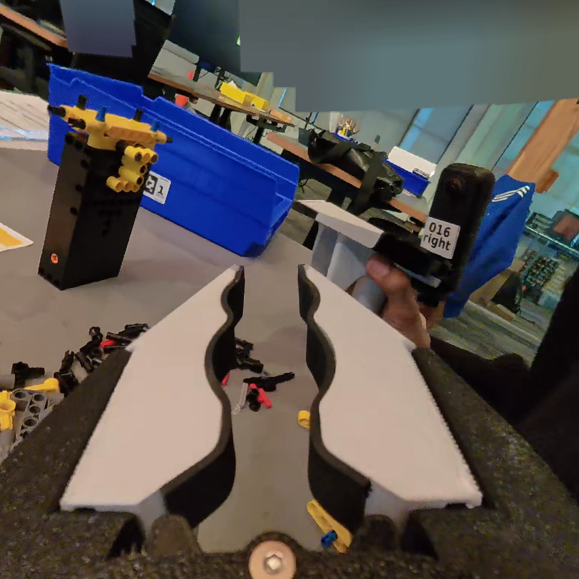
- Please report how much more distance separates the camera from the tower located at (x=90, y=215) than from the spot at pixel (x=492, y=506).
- 206 millimeters
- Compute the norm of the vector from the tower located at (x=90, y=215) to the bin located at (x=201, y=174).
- 206 millimeters
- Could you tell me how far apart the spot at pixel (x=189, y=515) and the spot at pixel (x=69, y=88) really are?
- 506 millimeters
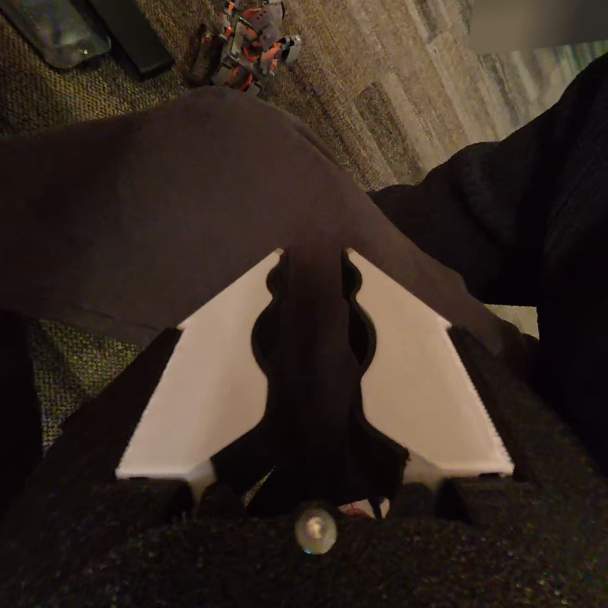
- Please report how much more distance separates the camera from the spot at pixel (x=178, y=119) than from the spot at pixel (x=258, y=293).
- 52 millimeters
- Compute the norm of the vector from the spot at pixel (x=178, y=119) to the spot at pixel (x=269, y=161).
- 42 millimeters
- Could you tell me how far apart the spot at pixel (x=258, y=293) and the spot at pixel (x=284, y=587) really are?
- 72 millimeters
